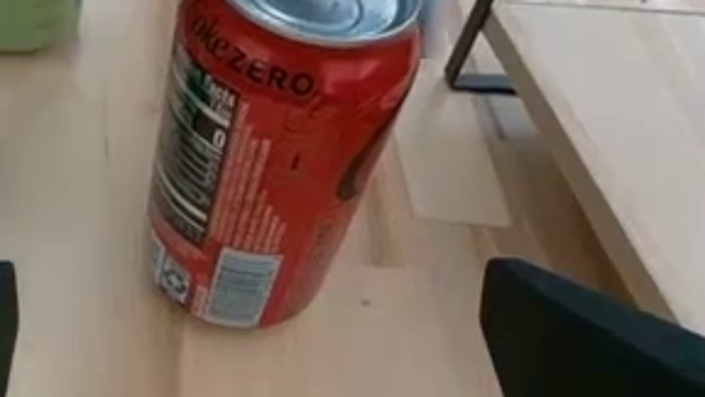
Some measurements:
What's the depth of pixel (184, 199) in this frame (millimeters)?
About 224 millimeters from the camera.

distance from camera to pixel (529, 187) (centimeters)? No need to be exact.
Roughly 36 centimeters from the viewpoint.

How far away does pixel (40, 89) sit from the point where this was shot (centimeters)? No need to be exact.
Looks like 32 centimeters.

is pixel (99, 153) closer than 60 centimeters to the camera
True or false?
True.

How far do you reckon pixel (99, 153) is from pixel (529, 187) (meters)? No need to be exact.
Around 0.18 meters, point to point.

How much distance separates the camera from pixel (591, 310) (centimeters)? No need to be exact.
Its depth is about 10 centimeters.

